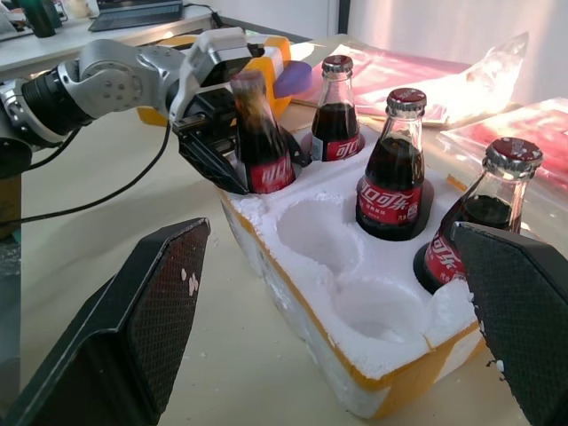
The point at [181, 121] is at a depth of 305 millimetres.
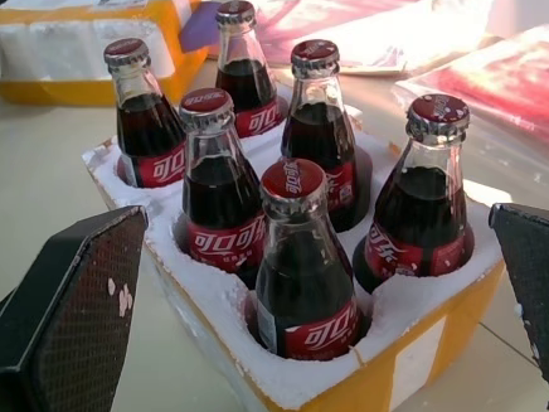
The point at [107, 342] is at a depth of 77 millimetres.
